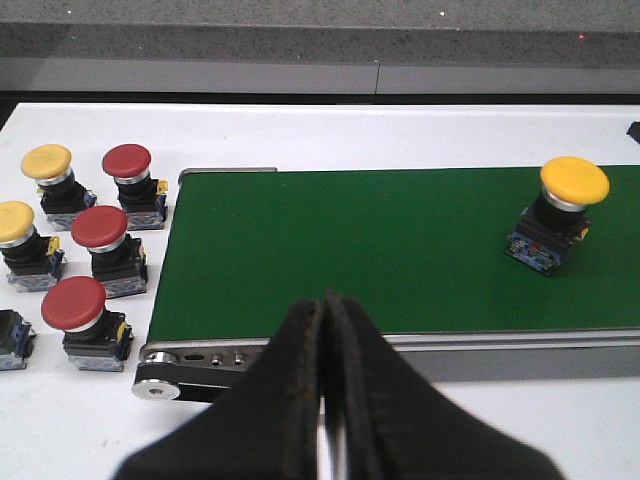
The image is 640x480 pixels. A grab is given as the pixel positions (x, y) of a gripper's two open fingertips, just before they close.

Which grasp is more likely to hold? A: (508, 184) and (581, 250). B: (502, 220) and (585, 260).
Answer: A

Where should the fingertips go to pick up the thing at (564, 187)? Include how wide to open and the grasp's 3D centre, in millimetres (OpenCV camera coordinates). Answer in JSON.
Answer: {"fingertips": [[512, 190], [606, 230]], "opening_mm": 60, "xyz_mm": [153, -5, 320]}

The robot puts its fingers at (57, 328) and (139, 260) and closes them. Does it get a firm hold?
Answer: No

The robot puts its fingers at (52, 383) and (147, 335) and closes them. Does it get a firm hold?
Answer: No

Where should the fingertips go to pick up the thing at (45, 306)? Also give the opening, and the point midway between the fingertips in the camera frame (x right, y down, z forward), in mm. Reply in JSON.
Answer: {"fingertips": [[42, 346], [133, 304]], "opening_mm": 60, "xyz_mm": [-156, 72, 333]}

